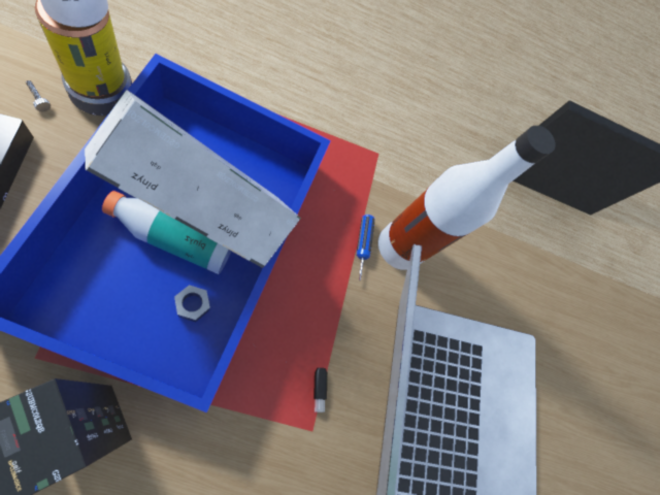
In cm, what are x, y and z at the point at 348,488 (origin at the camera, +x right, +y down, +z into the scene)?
(2.2, 29.9, 52.4)

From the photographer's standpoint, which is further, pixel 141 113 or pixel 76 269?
pixel 76 269

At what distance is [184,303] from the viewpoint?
21.21 inches

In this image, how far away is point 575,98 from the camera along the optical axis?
6.910ft

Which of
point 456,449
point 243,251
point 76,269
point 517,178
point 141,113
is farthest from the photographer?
point 517,178

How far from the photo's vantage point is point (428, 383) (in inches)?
22.96

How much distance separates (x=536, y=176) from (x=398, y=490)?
5.098 feet

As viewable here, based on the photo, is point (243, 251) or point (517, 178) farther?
point (517, 178)

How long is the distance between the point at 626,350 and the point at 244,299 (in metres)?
0.639

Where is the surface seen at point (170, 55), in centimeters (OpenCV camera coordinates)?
(-58.7, -70.9, 155.5)

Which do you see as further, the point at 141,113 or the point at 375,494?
the point at 375,494

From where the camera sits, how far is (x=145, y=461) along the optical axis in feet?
1.563

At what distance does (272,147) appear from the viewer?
2.100 ft

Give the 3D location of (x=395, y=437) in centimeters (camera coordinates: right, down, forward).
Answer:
(5.6, 16.2, 35.9)

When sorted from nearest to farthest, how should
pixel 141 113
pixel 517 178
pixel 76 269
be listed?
pixel 141 113
pixel 76 269
pixel 517 178

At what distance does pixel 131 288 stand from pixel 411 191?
128.9 cm

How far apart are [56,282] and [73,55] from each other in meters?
0.267

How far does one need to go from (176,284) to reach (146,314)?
5.1 cm

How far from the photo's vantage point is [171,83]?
1.931ft

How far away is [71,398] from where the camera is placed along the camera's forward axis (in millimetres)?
323

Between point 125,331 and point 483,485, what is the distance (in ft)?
1.642

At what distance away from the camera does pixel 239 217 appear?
44.9 cm

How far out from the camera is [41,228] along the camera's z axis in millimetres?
467
